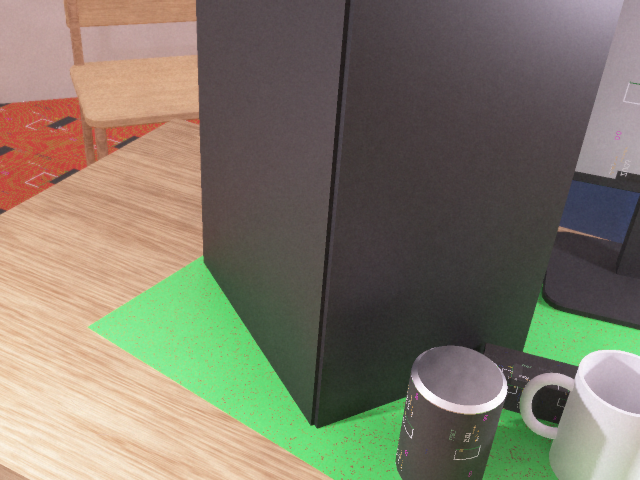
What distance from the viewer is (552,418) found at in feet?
2.182

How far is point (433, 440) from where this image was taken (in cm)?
54.9

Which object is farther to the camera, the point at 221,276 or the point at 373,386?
the point at 221,276

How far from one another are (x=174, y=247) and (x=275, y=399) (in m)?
0.280

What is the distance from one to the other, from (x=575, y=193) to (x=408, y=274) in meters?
0.686

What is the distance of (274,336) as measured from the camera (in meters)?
0.682

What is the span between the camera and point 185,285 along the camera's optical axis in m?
0.808

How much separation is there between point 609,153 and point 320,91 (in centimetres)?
42.8

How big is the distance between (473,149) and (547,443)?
0.927ft

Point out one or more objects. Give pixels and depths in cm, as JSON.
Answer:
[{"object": "mug", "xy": [592, 422], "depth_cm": 56.4}]

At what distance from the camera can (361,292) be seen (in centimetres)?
57.8

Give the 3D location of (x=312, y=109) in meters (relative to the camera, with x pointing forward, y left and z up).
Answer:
(0.513, 0.005, 0.093)

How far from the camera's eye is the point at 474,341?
690 mm

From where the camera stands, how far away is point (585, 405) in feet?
1.859

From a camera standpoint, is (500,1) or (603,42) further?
(603,42)

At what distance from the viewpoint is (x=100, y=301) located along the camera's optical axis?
77.7 cm

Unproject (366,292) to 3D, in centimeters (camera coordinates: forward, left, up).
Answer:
(58.1, -3.8, -4.2)

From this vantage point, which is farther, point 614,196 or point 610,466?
point 614,196
